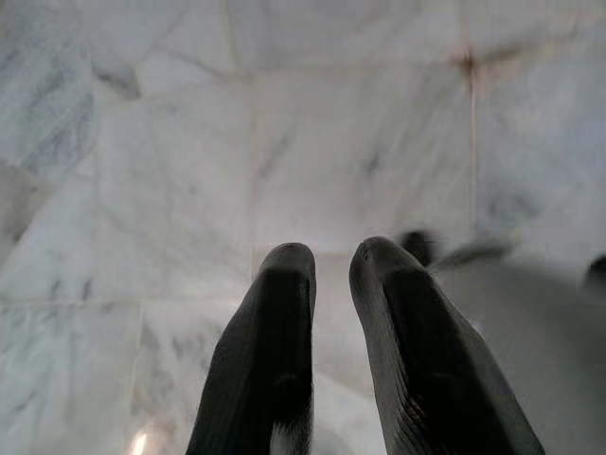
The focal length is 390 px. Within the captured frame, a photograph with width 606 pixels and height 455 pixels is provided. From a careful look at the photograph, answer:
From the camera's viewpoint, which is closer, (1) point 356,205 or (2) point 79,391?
(1) point 356,205

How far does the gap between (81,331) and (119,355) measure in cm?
10.1

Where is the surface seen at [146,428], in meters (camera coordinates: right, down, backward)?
(-0.314, 0.398, -0.752)

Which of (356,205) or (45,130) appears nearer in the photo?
(356,205)

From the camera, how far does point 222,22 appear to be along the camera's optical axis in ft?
2.255

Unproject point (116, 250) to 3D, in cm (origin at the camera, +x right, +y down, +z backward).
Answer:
(-36.8, 4.8, -74.7)

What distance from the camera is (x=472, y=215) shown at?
2.007 feet

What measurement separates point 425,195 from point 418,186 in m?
0.019

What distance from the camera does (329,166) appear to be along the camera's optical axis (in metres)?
0.651

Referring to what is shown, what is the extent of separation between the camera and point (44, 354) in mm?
809

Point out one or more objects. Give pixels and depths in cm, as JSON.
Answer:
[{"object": "marble floor", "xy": [189, 142], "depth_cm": 70.2}]

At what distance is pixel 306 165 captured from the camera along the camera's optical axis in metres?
0.659

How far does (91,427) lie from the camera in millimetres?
792

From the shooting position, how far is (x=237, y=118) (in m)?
0.680

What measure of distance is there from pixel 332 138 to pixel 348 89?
0.085m

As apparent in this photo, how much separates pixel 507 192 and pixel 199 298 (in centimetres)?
55.4

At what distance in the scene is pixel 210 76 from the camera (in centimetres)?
69.1
